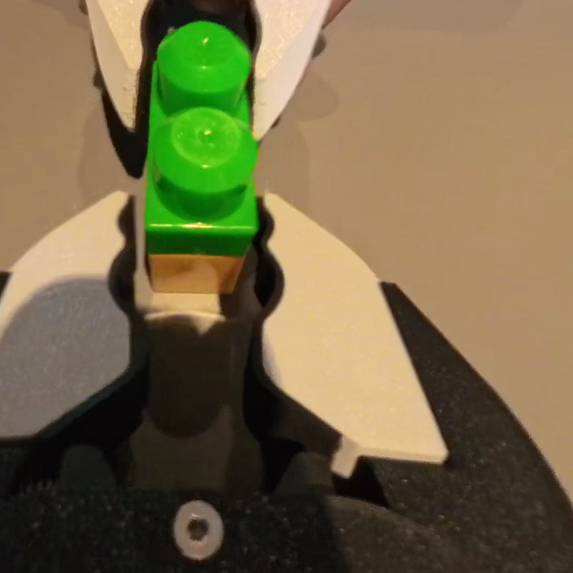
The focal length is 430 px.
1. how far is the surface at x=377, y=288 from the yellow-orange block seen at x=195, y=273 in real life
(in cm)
The distance is about 6.1 cm.
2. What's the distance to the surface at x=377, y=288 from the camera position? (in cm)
Looks like 9.9 cm.
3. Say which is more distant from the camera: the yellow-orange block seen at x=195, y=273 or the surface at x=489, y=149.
Farther: the surface at x=489, y=149
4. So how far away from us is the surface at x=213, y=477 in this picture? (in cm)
I'd estimate 15.0 cm.
